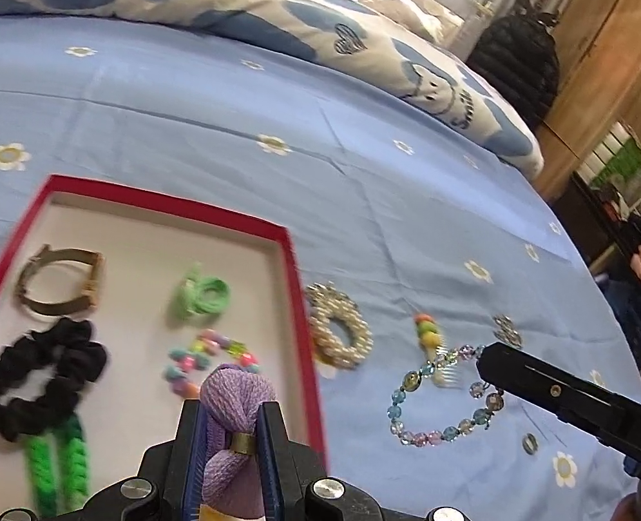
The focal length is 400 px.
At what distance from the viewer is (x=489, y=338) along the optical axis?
45.9cm

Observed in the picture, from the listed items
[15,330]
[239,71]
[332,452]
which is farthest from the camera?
[239,71]

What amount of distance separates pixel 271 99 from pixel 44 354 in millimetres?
549

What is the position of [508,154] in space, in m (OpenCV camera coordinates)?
(0.636, -0.359, 1.189)

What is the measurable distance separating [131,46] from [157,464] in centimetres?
69.8

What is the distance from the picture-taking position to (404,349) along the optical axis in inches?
14.24

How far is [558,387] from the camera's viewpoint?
150 millimetres

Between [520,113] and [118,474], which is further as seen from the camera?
[520,113]

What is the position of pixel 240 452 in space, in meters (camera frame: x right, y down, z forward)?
(-0.022, 0.057, 0.108)

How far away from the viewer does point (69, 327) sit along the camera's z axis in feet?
0.630

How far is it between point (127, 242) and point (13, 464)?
0.626 feet

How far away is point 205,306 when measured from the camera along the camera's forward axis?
26.4cm

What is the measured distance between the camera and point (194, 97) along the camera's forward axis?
51.2cm

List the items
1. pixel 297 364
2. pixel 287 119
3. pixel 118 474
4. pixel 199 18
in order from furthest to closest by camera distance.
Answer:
pixel 199 18 > pixel 287 119 > pixel 297 364 > pixel 118 474

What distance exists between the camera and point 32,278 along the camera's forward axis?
221 mm

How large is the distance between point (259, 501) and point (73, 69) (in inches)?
22.73

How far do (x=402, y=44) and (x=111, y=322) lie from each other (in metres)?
1.074

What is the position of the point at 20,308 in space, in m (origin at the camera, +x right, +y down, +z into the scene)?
(-0.190, 0.026, 0.201)

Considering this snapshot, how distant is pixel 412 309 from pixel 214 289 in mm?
213

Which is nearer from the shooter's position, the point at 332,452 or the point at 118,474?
the point at 118,474

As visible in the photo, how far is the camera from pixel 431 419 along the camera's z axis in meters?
0.315

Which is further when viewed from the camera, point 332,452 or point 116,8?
point 116,8

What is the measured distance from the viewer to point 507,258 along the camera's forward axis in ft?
2.169
